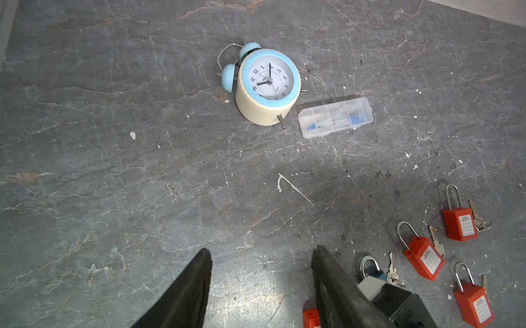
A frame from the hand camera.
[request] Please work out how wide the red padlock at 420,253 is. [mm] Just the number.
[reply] 43
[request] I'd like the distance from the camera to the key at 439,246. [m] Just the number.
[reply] 0.311
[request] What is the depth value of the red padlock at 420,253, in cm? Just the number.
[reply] 27.9
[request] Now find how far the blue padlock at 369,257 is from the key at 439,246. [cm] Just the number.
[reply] 13.8
